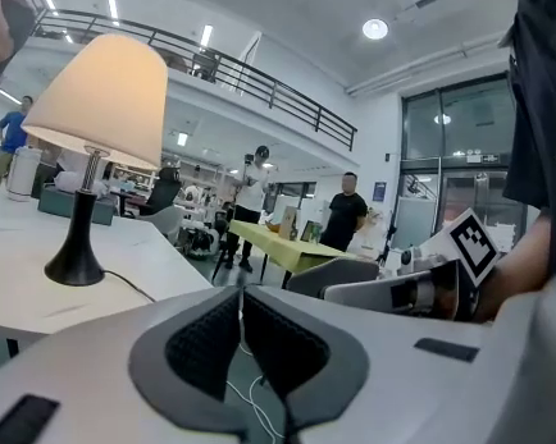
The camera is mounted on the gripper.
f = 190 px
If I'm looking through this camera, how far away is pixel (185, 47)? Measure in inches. 99.7 inches
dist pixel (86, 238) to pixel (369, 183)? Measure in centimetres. 491.4 centimetres
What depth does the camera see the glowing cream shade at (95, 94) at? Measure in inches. 4.9 inches
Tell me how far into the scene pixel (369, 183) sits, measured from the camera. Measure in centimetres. 438.2 centimetres
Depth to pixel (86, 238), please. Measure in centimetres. 20.6 centimetres
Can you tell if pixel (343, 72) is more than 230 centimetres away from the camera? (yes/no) yes
